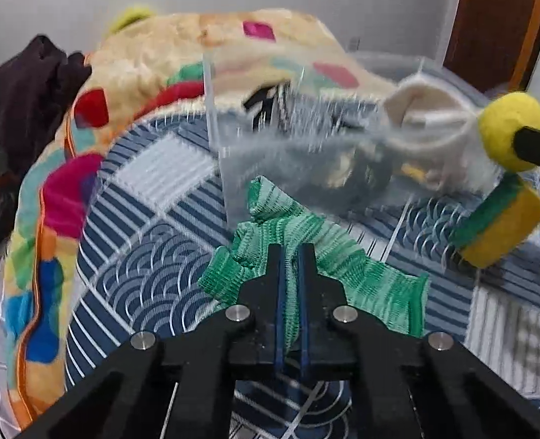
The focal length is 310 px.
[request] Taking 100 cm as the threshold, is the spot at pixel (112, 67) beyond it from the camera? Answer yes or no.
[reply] No.
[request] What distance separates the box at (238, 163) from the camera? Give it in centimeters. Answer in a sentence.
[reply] Relative to the camera, the box at (238, 163) sits at a depth of 16.1 cm.
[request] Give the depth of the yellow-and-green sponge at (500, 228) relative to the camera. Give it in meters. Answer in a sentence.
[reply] Relative to the camera, the yellow-and-green sponge at (500, 228) sits at a depth of 0.151 m.
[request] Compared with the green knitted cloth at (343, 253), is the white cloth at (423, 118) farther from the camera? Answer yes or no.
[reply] Yes.
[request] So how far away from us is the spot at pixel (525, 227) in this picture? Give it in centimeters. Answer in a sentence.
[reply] The camera is separated from the spot at pixel (525, 227) by 14.1 cm.
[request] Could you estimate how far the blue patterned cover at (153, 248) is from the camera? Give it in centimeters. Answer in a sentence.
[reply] Seen from the camera, the blue patterned cover at (153, 248) lies at a depth of 19.2 cm.
